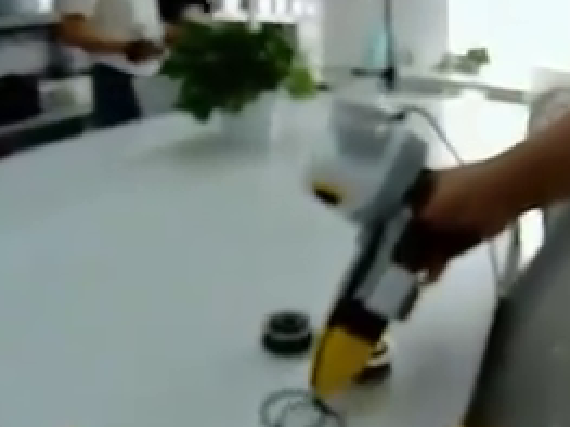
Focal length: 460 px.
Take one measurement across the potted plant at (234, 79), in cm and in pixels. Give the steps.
Physical size ≈ 33.0 cm
Endpoints: (167, 76), (312, 83)
Size in the image = √((312 − 167)² + (83 − 76)²) = 145 px
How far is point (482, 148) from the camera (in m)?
0.992
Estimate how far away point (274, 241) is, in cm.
56.6
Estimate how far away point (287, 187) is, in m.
0.764
